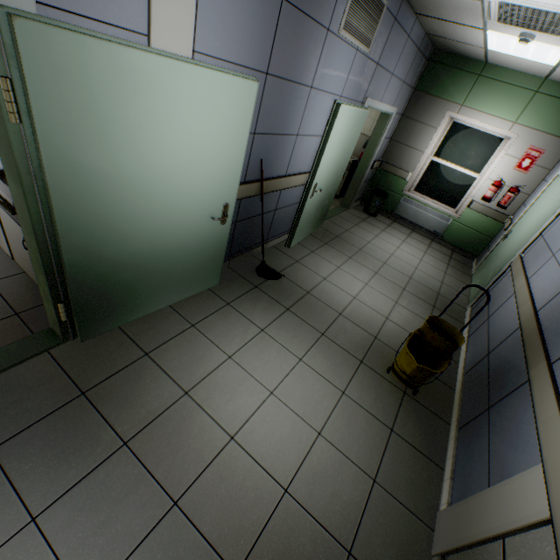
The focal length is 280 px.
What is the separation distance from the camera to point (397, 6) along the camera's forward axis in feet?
11.7

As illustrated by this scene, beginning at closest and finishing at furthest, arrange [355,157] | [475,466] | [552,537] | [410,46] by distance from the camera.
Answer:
[552,537]
[475,466]
[410,46]
[355,157]

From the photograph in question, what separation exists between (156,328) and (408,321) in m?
3.16

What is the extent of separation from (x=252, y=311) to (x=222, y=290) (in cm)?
44

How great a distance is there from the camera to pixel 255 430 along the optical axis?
215 cm

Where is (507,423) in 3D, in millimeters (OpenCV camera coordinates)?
(1628, 1032, 2008)

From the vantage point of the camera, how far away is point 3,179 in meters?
2.17

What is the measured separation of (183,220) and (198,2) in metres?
1.39

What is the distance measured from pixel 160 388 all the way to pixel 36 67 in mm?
2030

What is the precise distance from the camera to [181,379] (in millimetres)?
2301

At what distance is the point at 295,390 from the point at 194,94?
240 cm

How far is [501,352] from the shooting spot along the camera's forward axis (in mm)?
2709

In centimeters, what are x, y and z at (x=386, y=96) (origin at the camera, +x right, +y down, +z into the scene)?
(185, -320, 488)

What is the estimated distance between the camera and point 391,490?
2092 millimetres

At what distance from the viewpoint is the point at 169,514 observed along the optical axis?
5.40 feet

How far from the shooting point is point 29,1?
1.16 m

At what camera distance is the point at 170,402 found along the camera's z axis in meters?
2.14

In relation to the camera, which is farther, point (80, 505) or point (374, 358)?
point (374, 358)

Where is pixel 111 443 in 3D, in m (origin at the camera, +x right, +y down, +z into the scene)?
(-1.10, 1.07, 1.83)

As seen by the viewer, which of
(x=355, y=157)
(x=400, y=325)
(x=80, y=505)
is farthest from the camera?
(x=355, y=157)

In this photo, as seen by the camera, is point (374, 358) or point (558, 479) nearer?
point (558, 479)

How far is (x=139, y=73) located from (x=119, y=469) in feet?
7.62

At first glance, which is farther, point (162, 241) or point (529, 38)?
point (529, 38)
